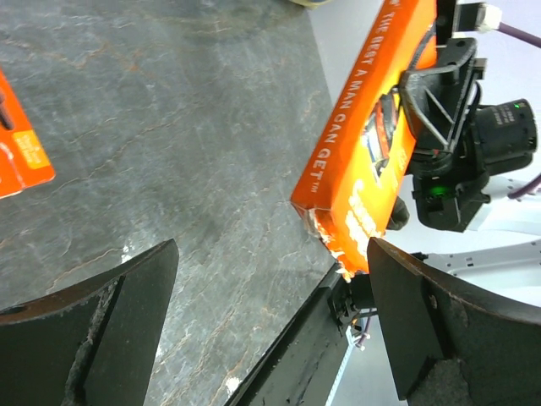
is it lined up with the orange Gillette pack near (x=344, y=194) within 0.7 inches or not no
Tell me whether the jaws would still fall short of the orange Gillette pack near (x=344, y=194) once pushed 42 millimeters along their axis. no
